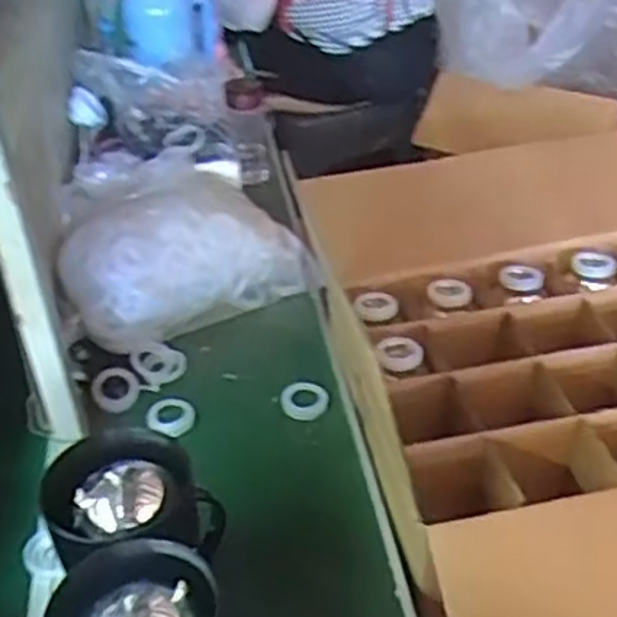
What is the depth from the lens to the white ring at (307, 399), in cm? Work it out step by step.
Opposite edges: (279, 401), (329, 401)
Real size parallel to the image plane ≈ 6.2 cm
Apparent size = 329 - 279 = 50 px
Focal length ≈ 820 px
Distance from the camera = focal length · real size / apparent size = 820 · 6.2 / 50 = 101.7 cm
